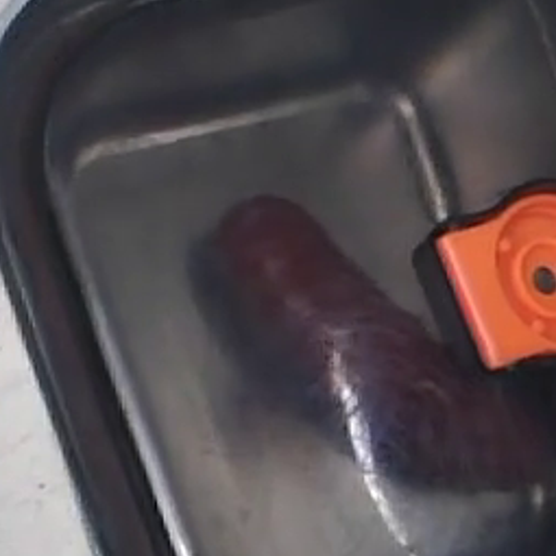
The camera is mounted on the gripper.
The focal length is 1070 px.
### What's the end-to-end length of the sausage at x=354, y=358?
9 centimeters.

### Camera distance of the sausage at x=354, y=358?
24 centimeters.

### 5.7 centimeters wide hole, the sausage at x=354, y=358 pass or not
Yes.

